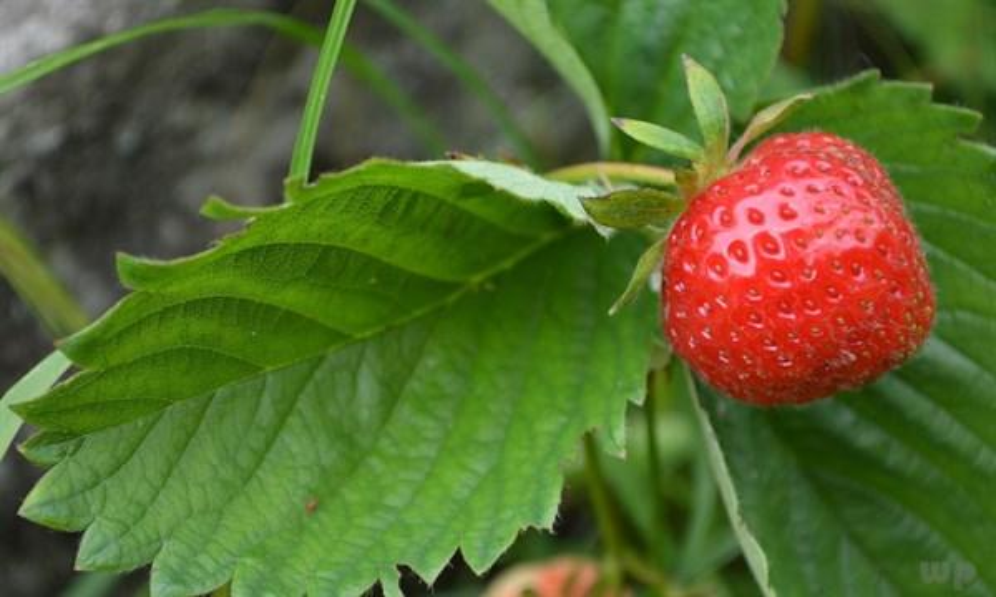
### Work out how far the strawberry calyx @ column 686, row 178 is from the camera's viewpoint. Roughly is fine.
19 cm

### Please verify whether the lens is less than 10 cm from the strawberry stem @ column 613, row 173.
no

### Looking at this photo, what's the depth of the red strawberry @ column 795, row 276? Roughly is fine.
18 cm

### Which lies at the greater depth: the spot at pixel column 434, row 329 or the spot at pixel column 22, row 156?
the spot at pixel column 22, row 156

### The plant stem @ column 656, row 453 — depth? Roughly is fine.
23 cm

